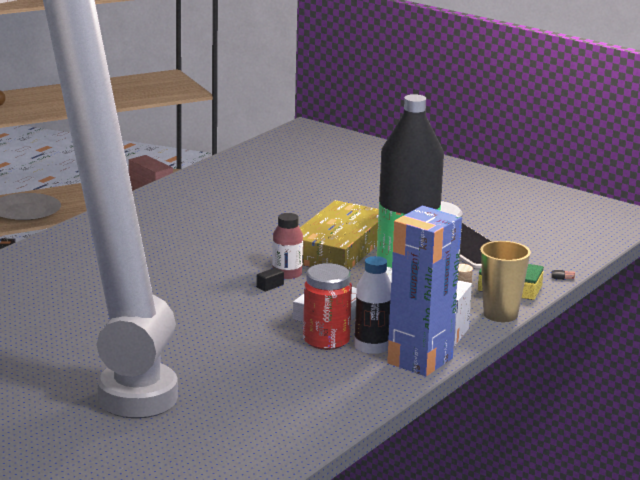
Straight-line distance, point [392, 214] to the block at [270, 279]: 0.22 m.
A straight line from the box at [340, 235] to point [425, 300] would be 0.39 m long.
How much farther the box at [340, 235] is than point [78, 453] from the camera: 0.53 m.
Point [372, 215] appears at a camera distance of 2.79 m.
